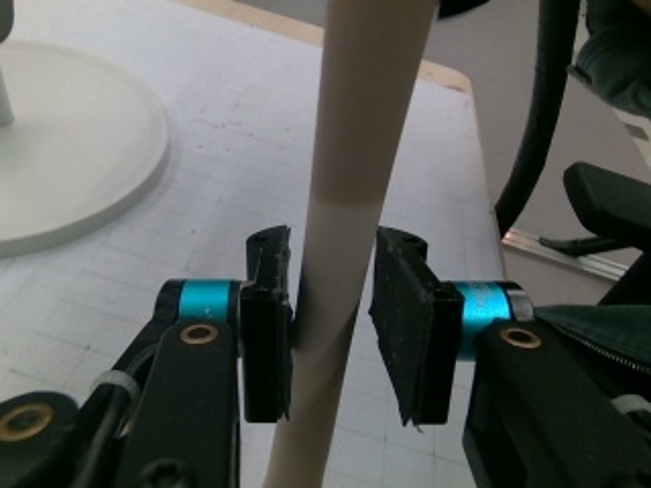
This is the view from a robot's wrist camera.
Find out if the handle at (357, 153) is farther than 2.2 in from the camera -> Yes
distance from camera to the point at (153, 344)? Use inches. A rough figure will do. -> 3 in
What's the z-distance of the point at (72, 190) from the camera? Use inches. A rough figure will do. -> 9 in
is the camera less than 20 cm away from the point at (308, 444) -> Yes
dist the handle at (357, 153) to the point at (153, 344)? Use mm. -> 47 mm
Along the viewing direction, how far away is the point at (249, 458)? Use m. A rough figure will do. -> 0.18 m
